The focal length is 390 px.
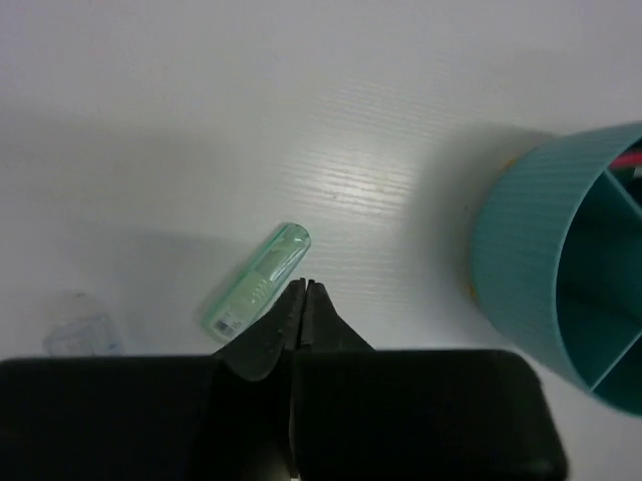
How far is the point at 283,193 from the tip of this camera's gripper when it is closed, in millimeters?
103

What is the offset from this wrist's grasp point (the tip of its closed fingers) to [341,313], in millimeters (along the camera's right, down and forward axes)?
(18, 29, 107)

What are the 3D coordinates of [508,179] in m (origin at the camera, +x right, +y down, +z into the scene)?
(0.107, -0.036, 0.229)

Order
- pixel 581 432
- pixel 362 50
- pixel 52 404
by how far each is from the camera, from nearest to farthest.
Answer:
pixel 52 404, pixel 362 50, pixel 581 432

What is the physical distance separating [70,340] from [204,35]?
19.2 cm

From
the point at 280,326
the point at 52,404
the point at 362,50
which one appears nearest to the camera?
the point at 52,404

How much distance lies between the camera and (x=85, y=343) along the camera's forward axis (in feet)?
0.753

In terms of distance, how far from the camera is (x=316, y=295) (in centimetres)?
12.5

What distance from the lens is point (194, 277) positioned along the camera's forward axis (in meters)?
0.236

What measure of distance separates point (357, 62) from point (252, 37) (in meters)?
0.063

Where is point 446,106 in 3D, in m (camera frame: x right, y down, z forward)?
(0.078, -0.086, 0.250)

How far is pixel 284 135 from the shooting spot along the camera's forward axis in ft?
0.770

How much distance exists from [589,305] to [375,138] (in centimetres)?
15.3

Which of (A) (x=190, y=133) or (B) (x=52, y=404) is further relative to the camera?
(A) (x=190, y=133)

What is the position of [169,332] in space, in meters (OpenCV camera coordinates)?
(-0.095, 0.056, 0.238)

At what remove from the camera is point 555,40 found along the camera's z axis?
258mm

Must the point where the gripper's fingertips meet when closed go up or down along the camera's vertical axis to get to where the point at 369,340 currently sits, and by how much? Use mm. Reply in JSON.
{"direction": "down", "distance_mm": 48}

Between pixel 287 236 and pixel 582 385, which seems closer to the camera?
pixel 582 385

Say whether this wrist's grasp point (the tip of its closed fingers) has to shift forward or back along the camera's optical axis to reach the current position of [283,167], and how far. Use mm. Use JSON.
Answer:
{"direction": "forward", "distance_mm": 88}

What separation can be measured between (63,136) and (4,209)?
5.1 centimetres

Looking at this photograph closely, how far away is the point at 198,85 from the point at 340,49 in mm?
86

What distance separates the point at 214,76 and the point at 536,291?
0.204 metres

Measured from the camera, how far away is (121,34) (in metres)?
0.212

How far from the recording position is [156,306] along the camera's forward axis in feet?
0.769

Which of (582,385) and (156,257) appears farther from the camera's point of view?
(156,257)

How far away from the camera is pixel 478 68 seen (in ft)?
0.823

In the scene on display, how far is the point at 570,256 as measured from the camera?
0.711ft
